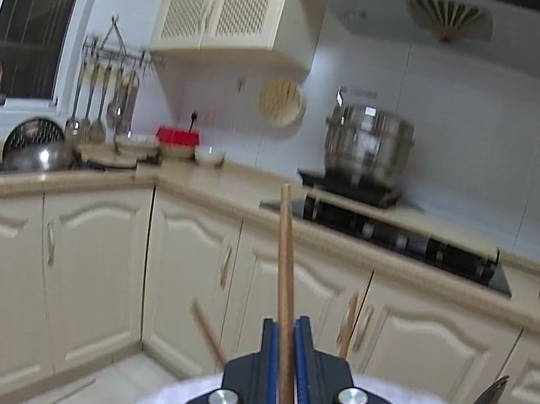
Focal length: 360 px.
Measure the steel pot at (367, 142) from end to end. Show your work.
Physical size ≈ 27.7 cm
Edges: (324, 140), (410, 150)
Size in the image = √((410 - 324)² + (150 - 140)²) = 87 px
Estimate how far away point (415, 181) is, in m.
1.31
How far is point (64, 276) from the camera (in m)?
0.98
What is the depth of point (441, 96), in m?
1.20
